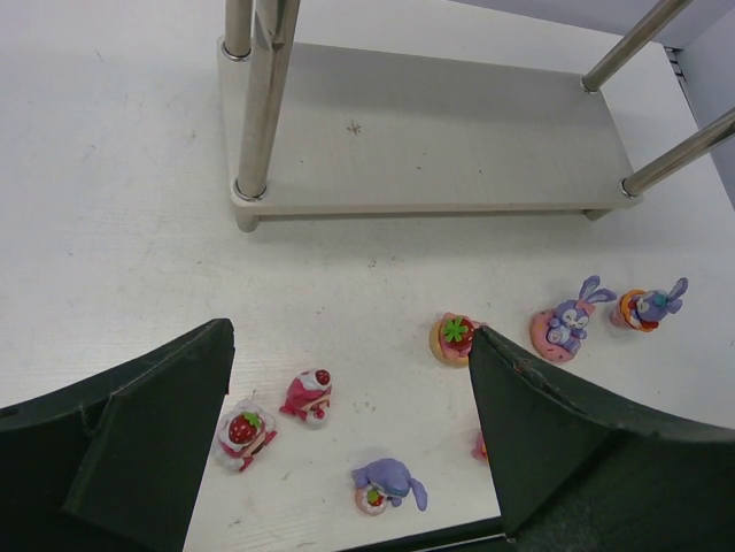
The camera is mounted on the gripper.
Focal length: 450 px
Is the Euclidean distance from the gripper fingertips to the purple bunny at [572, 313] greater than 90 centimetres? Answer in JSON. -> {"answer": false}
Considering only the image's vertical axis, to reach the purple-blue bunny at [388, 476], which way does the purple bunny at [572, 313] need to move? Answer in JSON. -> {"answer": "down"}
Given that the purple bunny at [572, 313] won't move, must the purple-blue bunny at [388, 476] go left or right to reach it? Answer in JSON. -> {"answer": "right"}
